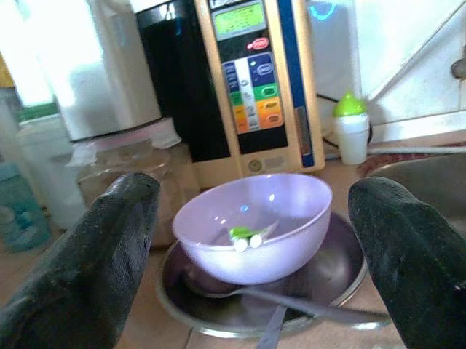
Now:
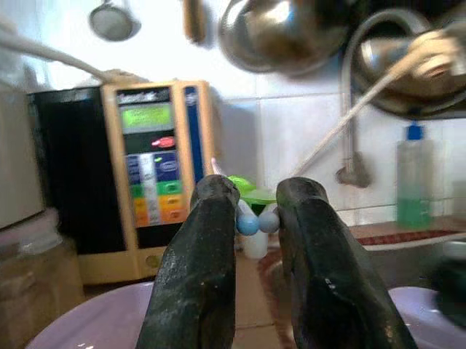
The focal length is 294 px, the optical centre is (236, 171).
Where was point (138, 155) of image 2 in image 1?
[234, 62]
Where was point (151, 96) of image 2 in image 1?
out of view
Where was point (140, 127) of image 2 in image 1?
[233, 31]
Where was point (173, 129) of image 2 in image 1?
[266, 29]
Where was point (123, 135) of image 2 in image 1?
[218, 42]
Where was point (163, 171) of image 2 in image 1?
[259, 75]
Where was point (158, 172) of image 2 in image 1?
[254, 77]
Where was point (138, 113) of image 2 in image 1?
[230, 16]
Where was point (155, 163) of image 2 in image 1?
[251, 67]
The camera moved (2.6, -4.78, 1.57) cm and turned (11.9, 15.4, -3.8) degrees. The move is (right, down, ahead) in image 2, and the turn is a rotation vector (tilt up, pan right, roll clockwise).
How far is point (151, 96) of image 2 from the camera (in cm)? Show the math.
Same point in image 1: out of view, so can't triangulate
Depth ≈ 38.9 cm
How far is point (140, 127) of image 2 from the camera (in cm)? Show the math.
Same point in image 1: (233, 31)
Lens distortion: small
With the camera's turn undone = (233, 31) rotated by (-11.9, -15.4, 3.8) degrees = (162, 94)
Disparity in y = 94 - 127 = -33 px
Pixels from centre = 94 - 171 = -77 px
Depth = (focal length × move down - pixels from centre × move ahead) / disparity = (294 × (-4.78) - (-77) × 1.57) / (-33) = (-1405.32 - (-120.89)) / (-33) = -1284.43 / (-33) = 38.9 cm
